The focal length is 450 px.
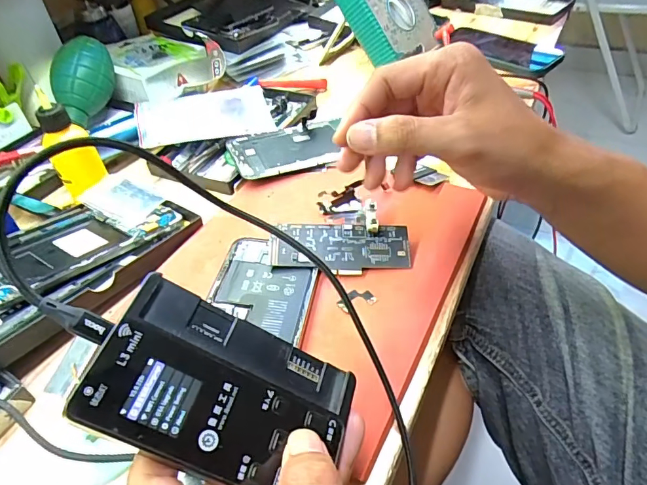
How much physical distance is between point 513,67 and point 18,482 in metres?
0.59

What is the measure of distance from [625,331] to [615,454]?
96mm

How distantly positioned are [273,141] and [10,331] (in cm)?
26.3

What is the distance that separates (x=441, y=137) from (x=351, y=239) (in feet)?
0.36

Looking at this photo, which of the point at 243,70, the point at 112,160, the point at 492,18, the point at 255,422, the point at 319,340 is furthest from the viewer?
the point at 492,18

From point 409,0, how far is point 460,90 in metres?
0.36

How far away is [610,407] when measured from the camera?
34.5cm

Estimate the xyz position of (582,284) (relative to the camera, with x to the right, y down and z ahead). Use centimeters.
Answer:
(22.3, 3.6, 38.9)

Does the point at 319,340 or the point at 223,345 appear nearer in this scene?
the point at 223,345

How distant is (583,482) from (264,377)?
1.013 ft

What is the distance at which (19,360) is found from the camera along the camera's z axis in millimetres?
281

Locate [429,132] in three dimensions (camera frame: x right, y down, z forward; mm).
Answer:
(56, -58, 237)

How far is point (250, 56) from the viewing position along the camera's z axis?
55.1cm

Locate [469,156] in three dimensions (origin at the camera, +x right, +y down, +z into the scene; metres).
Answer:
(0.078, -0.045, 0.239)

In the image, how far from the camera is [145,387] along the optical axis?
171mm

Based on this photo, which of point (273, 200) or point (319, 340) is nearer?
point (319, 340)

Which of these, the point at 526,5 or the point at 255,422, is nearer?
the point at 255,422

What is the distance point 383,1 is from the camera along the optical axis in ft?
1.67

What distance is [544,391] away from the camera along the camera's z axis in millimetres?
357

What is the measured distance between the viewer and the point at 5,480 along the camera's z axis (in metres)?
0.23

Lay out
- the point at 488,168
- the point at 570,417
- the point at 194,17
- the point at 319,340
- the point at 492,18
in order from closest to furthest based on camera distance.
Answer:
the point at 488,168, the point at 319,340, the point at 570,417, the point at 194,17, the point at 492,18

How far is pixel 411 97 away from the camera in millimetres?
266

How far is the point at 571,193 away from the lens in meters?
0.26
